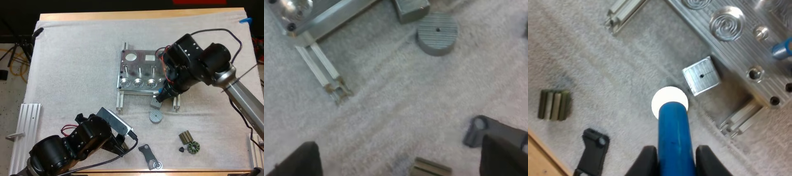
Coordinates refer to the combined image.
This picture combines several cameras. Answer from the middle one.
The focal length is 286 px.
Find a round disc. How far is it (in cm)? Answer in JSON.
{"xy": [438, 34], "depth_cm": 35.7}
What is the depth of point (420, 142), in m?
0.345
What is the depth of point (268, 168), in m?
0.348
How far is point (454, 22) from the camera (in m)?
0.361
